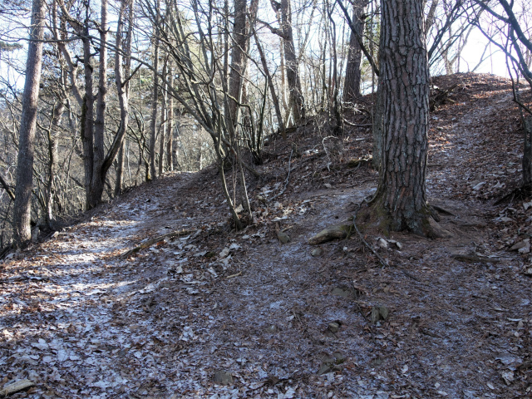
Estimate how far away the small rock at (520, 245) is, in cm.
343.8
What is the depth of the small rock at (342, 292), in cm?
337.7
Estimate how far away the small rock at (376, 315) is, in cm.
296.7
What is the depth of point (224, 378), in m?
2.63
